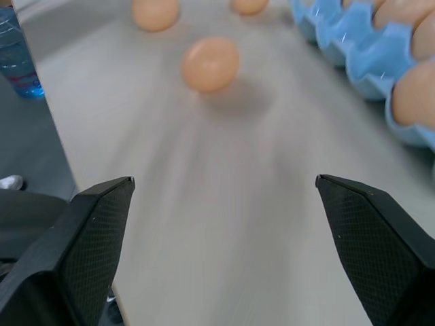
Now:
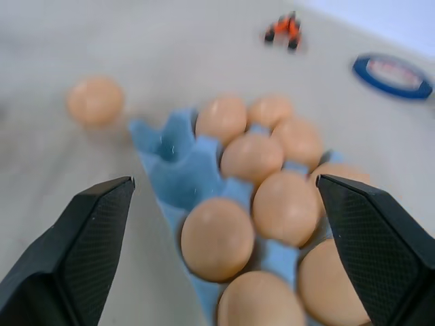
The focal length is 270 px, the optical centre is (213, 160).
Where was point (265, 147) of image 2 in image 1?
out of view
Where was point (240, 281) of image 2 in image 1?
[411, 73]
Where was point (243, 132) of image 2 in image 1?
out of view
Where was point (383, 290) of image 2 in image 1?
on the gripper
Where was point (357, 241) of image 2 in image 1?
on the gripper
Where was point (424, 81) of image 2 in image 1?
out of view
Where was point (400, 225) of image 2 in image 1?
on the gripper
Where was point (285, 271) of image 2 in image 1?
out of view
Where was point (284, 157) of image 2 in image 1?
out of view
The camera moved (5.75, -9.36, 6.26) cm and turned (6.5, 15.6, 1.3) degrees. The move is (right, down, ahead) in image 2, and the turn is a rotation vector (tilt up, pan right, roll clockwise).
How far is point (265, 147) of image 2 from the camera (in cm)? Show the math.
In image 1: out of view, so can't triangulate
Estimated depth ≈ 18.8 cm
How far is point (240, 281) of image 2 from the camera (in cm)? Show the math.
In image 1: (411, 73)
Lens distortion: small
Without the rotation = (411, 73) rotated by (-6.5, -15.6, -1.3) degrees = (310, 112)
Disparity in y = 112 − 281 = -169 px
Pixels from centre = 112 − 160 = -48 px
Depth = (focal length × move down − pixels from centre × move ahead) / disparity = (270 × (-9.36) − (-48) × 6.26) / (-169) = (-2527.2 − (-300.48)) / (-169) = -2226.72 / (-169) = 13.2 cm
